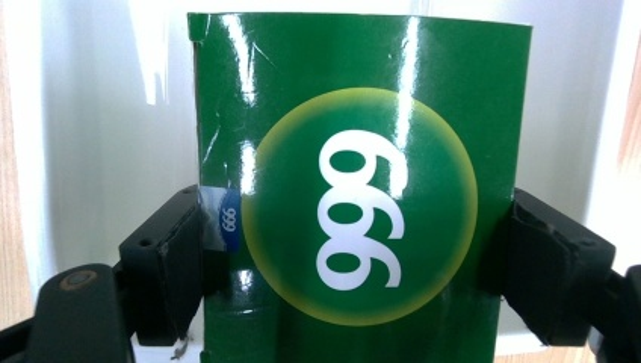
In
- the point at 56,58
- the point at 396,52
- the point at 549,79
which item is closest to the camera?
the point at 396,52

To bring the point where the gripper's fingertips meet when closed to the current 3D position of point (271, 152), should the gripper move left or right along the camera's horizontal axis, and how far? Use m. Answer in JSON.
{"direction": "left", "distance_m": 0.019}

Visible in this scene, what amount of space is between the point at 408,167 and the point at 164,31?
194mm

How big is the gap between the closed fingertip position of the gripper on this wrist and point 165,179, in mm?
151

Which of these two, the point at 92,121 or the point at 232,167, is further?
the point at 92,121

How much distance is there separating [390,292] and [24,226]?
9.67 inches

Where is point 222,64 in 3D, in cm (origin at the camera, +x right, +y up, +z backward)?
(-2.1, 2.5, -7.0)

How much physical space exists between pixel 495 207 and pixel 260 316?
6.2 cm

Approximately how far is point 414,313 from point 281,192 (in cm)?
4.3

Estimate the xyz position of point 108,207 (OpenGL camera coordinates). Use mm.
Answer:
(-139, -18, -214)

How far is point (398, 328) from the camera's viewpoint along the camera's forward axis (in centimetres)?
7.9

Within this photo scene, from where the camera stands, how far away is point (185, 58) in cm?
20.5

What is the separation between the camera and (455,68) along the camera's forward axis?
70mm

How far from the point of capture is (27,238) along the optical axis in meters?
0.21

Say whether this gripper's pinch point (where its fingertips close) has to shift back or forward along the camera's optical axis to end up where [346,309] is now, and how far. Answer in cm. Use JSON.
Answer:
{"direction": "back", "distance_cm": 3.5}

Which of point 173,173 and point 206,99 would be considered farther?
point 173,173

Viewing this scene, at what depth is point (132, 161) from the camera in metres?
0.21

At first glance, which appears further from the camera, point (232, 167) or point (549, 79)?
point (549, 79)

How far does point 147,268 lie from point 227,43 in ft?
0.16

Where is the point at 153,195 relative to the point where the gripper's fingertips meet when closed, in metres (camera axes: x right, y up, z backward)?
(-0.118, -0.003, -0.103)

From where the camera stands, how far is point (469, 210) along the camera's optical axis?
0.08 m

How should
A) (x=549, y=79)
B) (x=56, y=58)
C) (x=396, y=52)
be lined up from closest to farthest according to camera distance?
(x=396, y=52) → (x=56, y=58) → (x=549, y=79)

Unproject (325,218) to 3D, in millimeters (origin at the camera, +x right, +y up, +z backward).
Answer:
(1, -8, -74)

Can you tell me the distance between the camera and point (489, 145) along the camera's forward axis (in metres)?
0.07

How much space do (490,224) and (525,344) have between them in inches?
10.15

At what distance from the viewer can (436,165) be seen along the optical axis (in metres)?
0.07

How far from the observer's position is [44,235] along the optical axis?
212 mm
